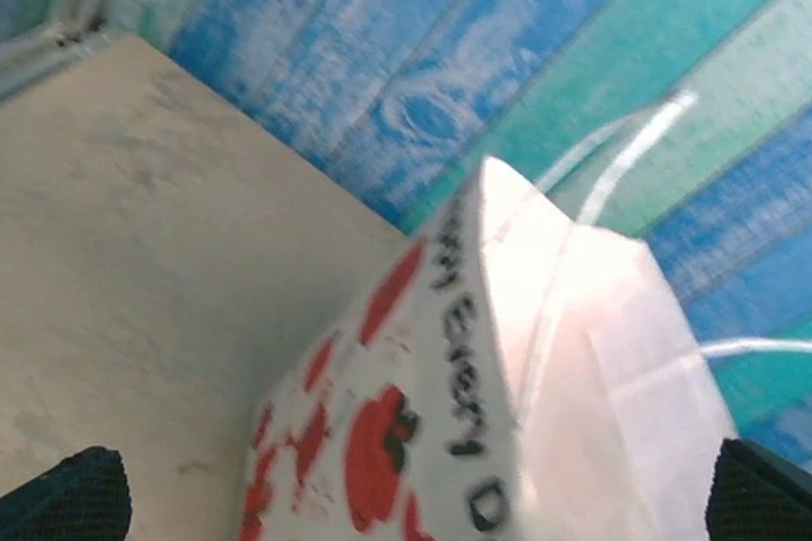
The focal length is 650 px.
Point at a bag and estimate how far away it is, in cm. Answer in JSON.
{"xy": [456, 492], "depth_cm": 20.8}
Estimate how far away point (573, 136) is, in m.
0.602
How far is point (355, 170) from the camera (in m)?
0.667
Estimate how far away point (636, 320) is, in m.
0.337
